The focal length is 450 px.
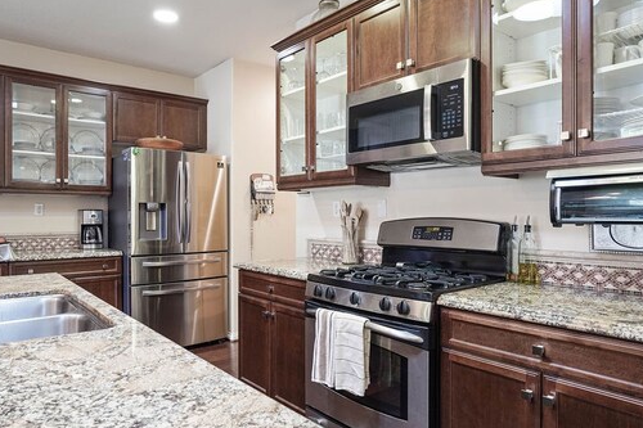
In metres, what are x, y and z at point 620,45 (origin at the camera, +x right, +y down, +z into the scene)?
(1.12, -0.64, 1.75)

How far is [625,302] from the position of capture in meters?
1.66

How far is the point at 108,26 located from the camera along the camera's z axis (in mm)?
3491

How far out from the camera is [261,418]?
70 cm

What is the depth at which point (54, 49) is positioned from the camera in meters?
3.96

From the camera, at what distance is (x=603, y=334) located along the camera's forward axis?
137 centimetres

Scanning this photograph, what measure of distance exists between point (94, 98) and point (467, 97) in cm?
341

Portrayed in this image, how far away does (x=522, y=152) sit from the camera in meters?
1.95

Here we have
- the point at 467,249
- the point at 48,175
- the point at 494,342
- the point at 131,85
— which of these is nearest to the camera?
the point at 494,342

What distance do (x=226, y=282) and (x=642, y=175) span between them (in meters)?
3.44

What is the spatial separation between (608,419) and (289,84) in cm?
257

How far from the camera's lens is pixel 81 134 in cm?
396

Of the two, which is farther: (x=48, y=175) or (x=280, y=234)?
(x=280, y=234)

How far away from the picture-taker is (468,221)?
7.52ft

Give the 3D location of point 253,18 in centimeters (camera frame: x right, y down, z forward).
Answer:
(-53, -152, 346)

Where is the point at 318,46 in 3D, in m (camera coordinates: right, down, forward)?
(-0.02, -1.07, 2.87)

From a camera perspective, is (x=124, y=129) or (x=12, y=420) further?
(x=124, y=129)

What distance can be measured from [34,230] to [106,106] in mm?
1298

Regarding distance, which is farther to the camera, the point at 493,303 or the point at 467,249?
the point at 467,249

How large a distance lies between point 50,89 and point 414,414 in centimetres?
382

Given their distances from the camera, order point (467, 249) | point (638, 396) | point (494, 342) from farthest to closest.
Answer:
point (467, 249) → point (494, 342) → point (638, 396)

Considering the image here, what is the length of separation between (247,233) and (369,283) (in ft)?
8.53

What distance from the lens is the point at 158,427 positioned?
2.17 ft
